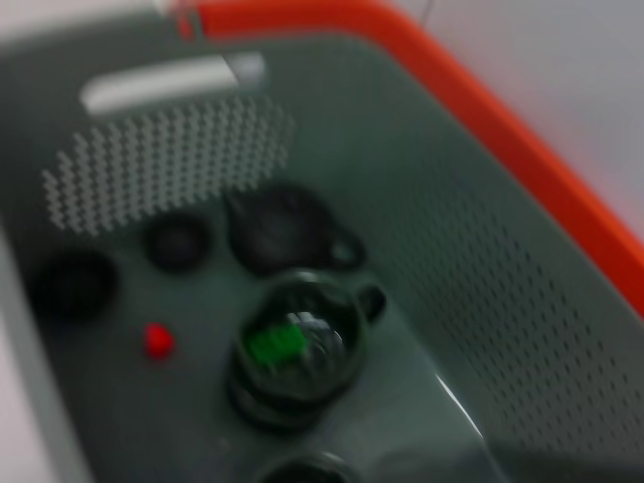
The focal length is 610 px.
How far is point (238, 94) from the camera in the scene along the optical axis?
0.390 meters

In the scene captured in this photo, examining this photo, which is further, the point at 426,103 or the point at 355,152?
the point at 355,152

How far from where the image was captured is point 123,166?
1.249 ft

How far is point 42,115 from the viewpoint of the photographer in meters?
0.318

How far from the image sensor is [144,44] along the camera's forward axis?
0.320m

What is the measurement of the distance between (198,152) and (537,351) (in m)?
0.249

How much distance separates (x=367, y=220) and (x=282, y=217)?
2.81 inches

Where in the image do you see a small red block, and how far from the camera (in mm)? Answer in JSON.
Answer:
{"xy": [155, 339], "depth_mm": 398}

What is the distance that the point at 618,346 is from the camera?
1.042ft

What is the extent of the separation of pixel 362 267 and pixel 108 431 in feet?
0.702

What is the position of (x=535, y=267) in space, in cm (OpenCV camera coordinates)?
(11.7, 1.3, 34.5)

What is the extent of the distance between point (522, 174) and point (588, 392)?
0.128 meters

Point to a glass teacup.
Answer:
[297,352]

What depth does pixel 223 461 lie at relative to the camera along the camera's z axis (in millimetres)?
375

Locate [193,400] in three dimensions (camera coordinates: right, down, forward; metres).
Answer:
(-0.086, 0.100, 0.392)

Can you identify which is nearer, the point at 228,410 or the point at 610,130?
the point at 610,130

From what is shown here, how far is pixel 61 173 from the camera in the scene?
357 millimetres

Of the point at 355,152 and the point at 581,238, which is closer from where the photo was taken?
the point at 581,238

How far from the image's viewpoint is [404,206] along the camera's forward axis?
1.383ft
